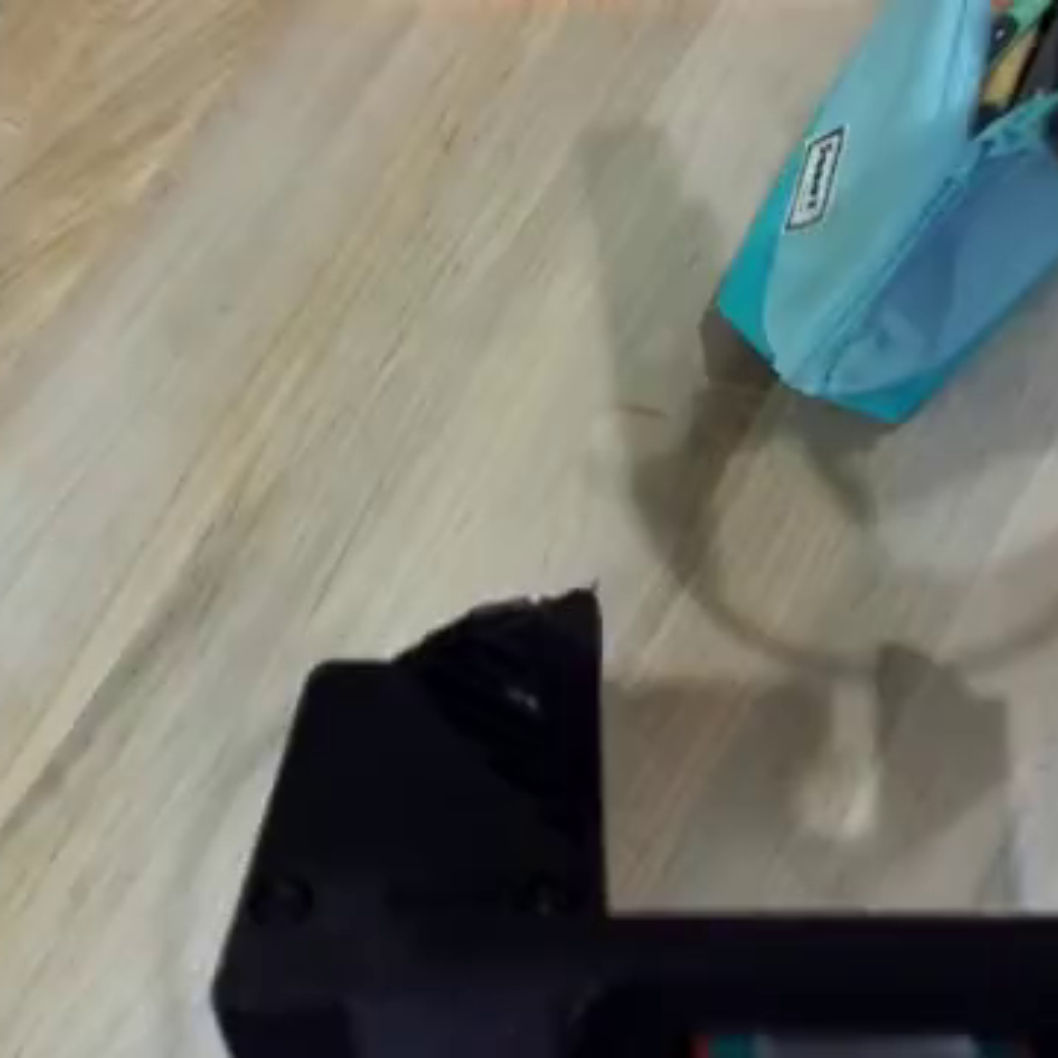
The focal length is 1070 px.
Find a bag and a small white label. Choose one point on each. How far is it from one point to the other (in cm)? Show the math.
Bag: pixel (924, 216), depth ≈ 28.3 cm
Small white label: pixel (812, 192), depth ≈ 33.6 cm
Gap across the image ≈ 3.0 cm
Depth gap = 33.6 − 28.3 = 5.3 cm
Total distance = √(gap across the image² + depth gap²) = √(3.0² + 5.3²) = 6.1 cm
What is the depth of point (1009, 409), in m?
0.37
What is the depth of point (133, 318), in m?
0.37
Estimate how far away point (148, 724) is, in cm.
34.5
